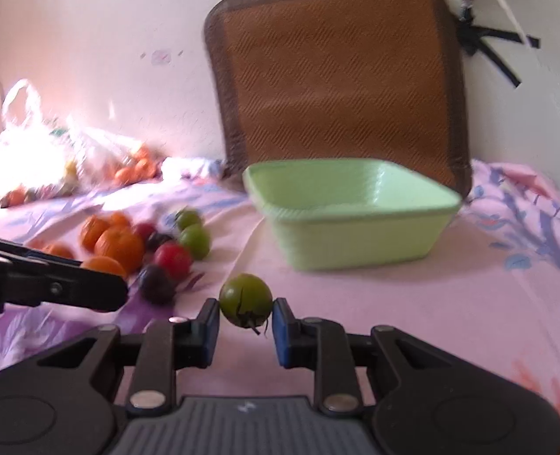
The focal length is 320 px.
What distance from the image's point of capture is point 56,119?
18.92 inches

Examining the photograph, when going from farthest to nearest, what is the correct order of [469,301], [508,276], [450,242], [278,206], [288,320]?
1. [278,206]
2. [450,242]
3. [508,276]
4. [469,301]
5. [288,320]

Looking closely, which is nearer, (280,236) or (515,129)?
(280,236)

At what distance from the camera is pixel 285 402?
2.18 inches

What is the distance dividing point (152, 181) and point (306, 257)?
368 millimetres

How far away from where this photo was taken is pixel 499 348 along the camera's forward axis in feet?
0.523

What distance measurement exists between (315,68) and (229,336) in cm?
39.4

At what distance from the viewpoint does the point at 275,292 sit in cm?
22.3

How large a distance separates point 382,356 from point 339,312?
129mm

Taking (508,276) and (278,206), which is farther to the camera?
(278,206)

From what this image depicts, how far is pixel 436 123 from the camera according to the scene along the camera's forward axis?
0.420 m

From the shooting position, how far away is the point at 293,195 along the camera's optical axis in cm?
36.2

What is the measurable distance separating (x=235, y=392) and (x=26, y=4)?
0.878 metres

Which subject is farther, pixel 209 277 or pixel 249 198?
pixel 249 198

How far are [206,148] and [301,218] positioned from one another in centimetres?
38.2

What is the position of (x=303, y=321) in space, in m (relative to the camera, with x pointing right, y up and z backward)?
(0.008, -0.032, -0.108)

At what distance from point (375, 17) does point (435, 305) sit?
390 millimetres

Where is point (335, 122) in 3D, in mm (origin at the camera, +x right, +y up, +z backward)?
(82, 152, -457)

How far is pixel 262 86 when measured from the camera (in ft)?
1.517

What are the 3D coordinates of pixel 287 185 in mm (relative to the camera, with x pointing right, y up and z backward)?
(9, 46, -360)

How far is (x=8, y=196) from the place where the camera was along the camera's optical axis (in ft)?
1.332

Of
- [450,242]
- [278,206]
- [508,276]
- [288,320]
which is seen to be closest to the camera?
[288,320]

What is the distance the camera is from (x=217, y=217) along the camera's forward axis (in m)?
0.341
